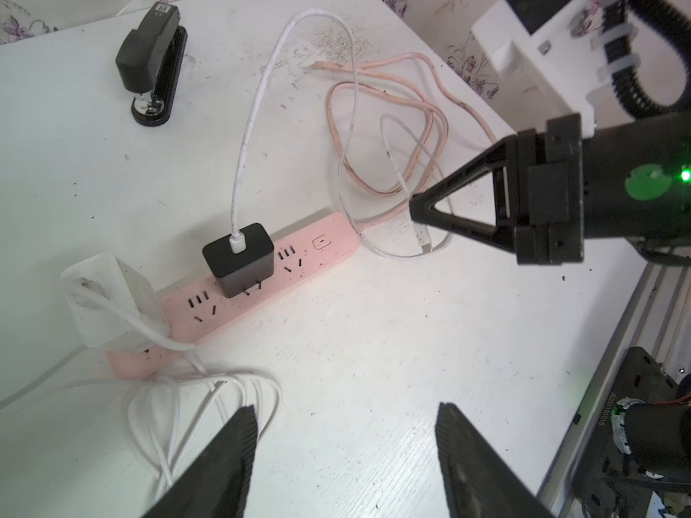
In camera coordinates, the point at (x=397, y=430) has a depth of 10.9 inches.
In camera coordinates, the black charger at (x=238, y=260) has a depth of 8.6 inches.
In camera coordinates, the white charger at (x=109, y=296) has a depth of 7.4 inches.
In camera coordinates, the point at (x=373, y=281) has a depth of 12.7 inches.
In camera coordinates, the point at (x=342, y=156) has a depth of 14.4 inches.
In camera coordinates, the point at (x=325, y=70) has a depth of 16.5 inches.
